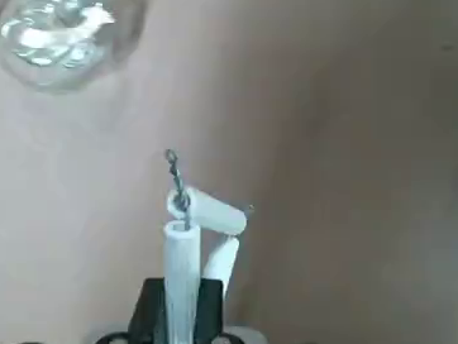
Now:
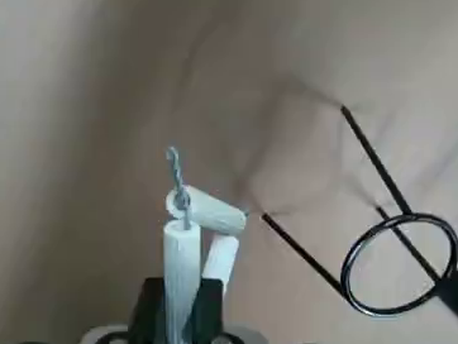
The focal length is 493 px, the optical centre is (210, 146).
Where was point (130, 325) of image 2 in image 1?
on the gripper
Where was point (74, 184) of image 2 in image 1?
[287, 297]
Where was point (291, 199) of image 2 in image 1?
out of view
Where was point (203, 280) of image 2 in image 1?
on the gripper
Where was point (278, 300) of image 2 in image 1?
out of view
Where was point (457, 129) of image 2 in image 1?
out of view
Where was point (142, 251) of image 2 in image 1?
out of view
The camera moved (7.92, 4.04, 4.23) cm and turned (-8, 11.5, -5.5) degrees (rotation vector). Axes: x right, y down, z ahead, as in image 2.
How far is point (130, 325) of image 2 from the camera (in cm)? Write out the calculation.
Match in image 1: it moves with the camera, so can't triangulate
Estimated depth ≈ 12.1 cm
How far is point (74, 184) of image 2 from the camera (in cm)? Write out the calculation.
Match in image 1: (287, 297)
Lens distortion: small
With the camera's turn undone = (287, 297) rotated by (8, -11.5, 5.5) degrees = (176, 225)
Disparity in x = 176 - 74 = 102 px
Pixels from centre = 176 - 210 = -34 px
Depth = (focal length × move right - pixels from centre × move ahead) / disparity = (493 × 7.92 - (-34) × 4.23) / 102 = (3904.56 - (-143.82)) / 102 = 4048.38 / 102 = 39.7 cm
